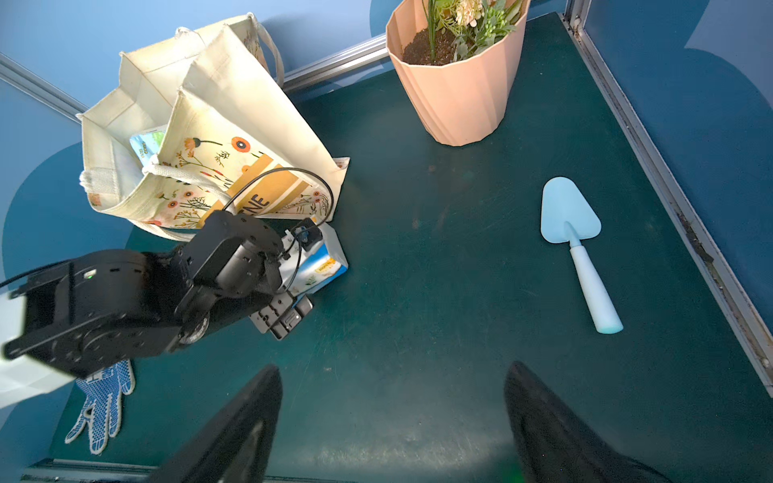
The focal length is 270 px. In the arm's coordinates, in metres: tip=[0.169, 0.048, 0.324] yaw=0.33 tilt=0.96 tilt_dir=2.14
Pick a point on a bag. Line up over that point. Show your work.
Bag: at (197, 86)
Spot straight below the gripper: (463, 375)
Error right in the image ~ -0.275 m
Error up in the image ~ 0.308 m
Image right, in the arm's axes = (cos(yaw), sin(yaw)) = (cos(0.33), sin(0.33)) = (0.946, 0.324)
Image up, in the arm's axes = (-sin(yaw), cos(yaw)) = (-0.324, 0.946)
Move = error right * image right + error up * image up = -0.275 * (0.946, 0.324) + 0.308 * (-0.324, 0.946) = (-0.360, 0.202) m
Goal = tip + move = (0.169, 0.048) + (-0.360, 0.202) = (-0.191, 0.250) m
Length of the move = sqrt((-0.360)**2 + 0.202**2) = 0.413 m
Lined up before moving (within 0.02 m)? 0.413 >= 0.02, so no
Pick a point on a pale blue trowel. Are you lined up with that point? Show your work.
Pale blue trowel: at (570, 223)
Spot straight below the gripper: (463, 375)
Error right in the image ~ 0.171 m
Error up in the image ~ 0.180 m
Image right, in the arm's axes = (cos(yaw), sin(yaw)) = (cos(0.33), sin(0.33)) = (0.946, 0.324)
Image up, in the arm's axes = (-sin(yaw), cos(yaw)) = (-0.324, 0.946)
Move = error right * image right + error up * image up = 0.171 * (0.946, 0.324) + 0.180 * (-0.324, 0.946) = (0.103, 0.226) m
Goal = tip + move = (0.169, 0.048) + (0.103, 0.226) = (0.272, 0.274) m
Length of the move = sqrt(0.103**2 + 0.226**2) = 0.248 m
Lined up (within 0.02 m)? 0.248 >= 0.02, so no
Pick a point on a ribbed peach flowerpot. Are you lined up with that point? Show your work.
Ribbed peach flowerpot: at (460, 93)
Spot straight below the gripper: (463, 375)
Error right in the image ~ 0.046 m
Error up in the image ~ 0.331 m
Image right, in the arm's axes = (cos(yaw), sin(yaw)) = (cos(0.33), sin(0.33)) = (0.946, 0.324)
Image up, in the arm's axes = (-sin(yaw), cos(yaw)) = (-0.324, 0.946)
Move = error right * image right + error up * image up = 0.046 * (0.946, 0.324) + 0.331 * (-0.324, 0.946) = (-0.064, 0.328) m
Goal = tip + move = (0.169, 0.048) + (-0.064, 0.328) = (0.105, 0.376) m
Length of the move = sqrt((-0.064)**2 + 0.328**2) = 0.334 m
Lined up (within 0.02 m)? 0.334 >= 0.02, so no
